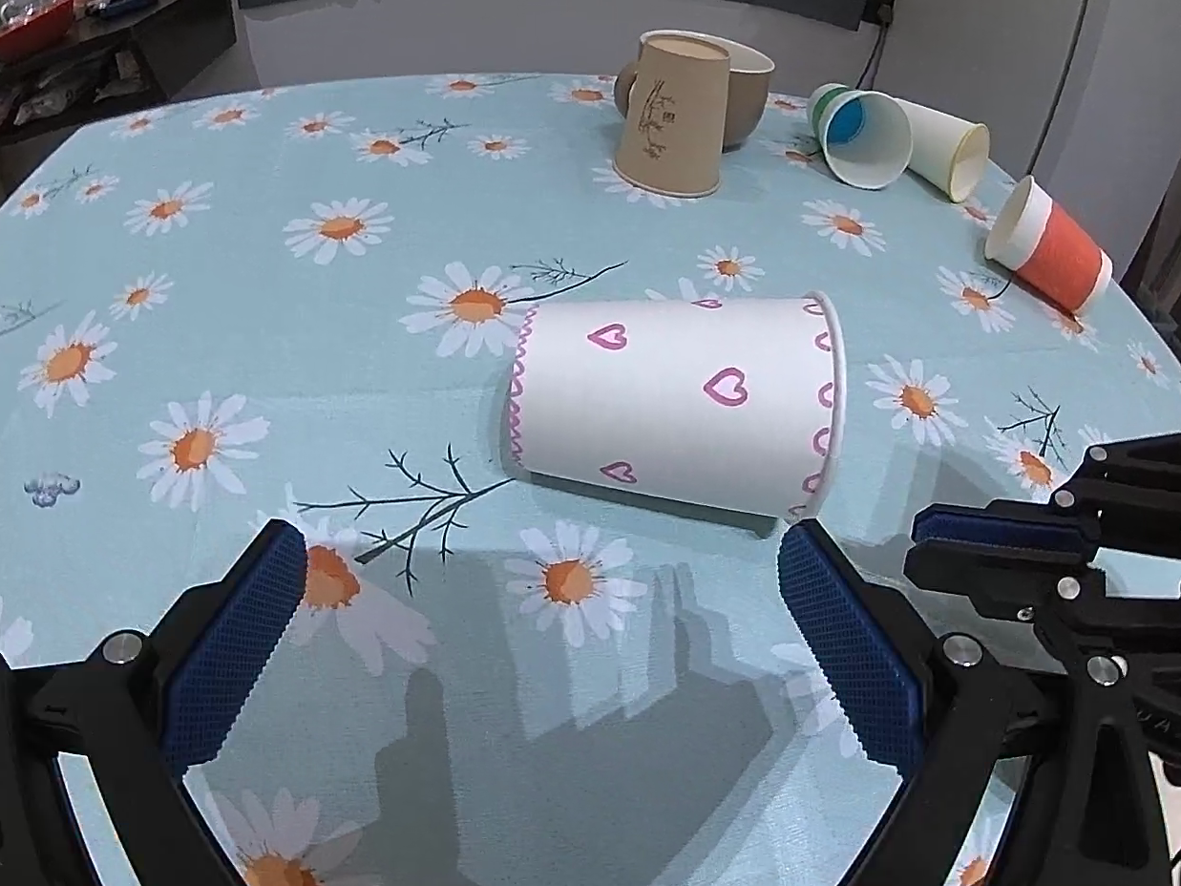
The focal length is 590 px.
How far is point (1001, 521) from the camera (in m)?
0.12
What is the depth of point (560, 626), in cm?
15.8
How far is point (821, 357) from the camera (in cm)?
14.4
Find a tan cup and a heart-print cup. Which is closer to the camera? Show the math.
Tan cup: at (676, 115), depth: about 30.5 cm
Heart-print cup: at (671, 399), depth: about 15.3 cm
Compare the depths: 15.3 < 30.5
Answer: heart-print cup
